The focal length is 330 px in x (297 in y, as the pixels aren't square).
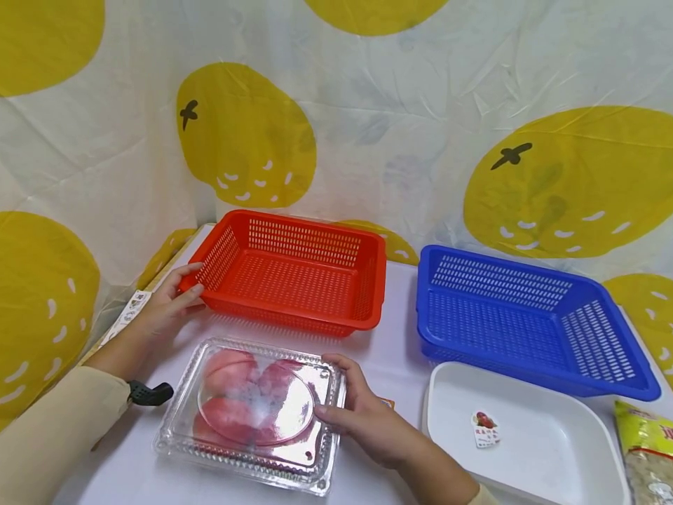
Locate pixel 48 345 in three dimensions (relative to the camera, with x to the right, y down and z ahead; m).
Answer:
(-0.423, 0.151, 0.447)

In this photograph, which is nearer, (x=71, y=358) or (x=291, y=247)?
(x=71, y=358)

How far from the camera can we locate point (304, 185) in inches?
27.25

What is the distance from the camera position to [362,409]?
1.348 feet

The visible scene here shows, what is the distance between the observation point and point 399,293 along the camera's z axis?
722 millimetres

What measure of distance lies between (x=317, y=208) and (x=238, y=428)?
48.8 centimetres

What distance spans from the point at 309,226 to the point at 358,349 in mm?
303

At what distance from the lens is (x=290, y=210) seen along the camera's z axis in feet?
2.442

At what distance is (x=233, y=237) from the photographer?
71.0 centimetres

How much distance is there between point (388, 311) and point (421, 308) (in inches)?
4.87

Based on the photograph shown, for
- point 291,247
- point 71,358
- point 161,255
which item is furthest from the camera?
point 291,247

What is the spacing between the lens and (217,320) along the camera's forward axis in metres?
0.620

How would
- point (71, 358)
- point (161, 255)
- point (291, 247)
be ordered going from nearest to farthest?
point (71, 358)
point (161, 255)
point (291, 247)

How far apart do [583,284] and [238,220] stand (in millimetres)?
708

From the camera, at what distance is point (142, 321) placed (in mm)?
466

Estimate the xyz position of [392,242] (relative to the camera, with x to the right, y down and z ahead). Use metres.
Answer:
(0.126, -0.025, 0.759)

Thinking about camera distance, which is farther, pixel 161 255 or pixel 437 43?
pixel 161 255

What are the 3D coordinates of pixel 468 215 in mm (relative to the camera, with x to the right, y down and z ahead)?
(258, -82, 672)

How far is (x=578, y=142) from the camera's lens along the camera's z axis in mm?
553

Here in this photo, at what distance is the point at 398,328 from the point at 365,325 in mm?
157

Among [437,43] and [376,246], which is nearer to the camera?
[437,43]

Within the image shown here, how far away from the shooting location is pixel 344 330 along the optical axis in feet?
1.958

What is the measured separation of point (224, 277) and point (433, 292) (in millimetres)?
448
